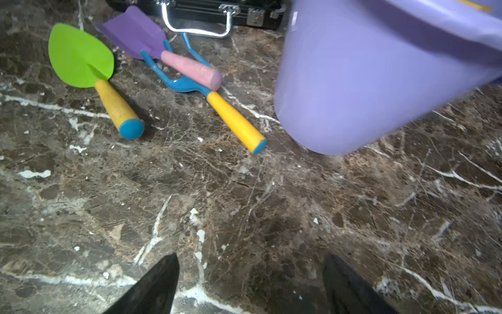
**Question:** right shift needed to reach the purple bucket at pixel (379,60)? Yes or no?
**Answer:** Yes

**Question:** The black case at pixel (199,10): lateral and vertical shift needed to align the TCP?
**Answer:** Just 3.4 in to the left and 6.6 in up.

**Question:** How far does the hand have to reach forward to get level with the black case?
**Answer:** Approx. 12.2 in.

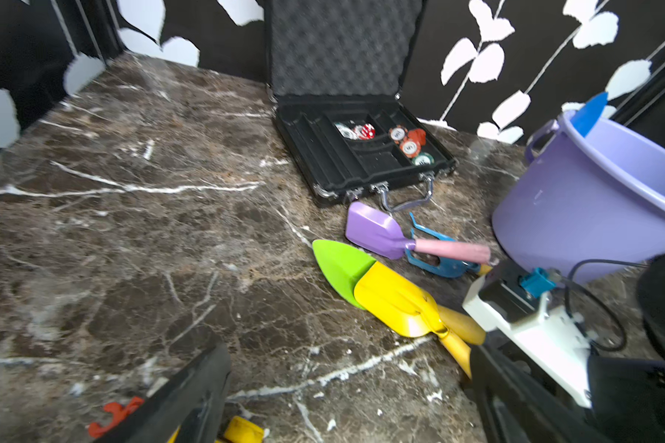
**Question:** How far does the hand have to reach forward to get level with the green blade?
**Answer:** Approx. 6.6 in.

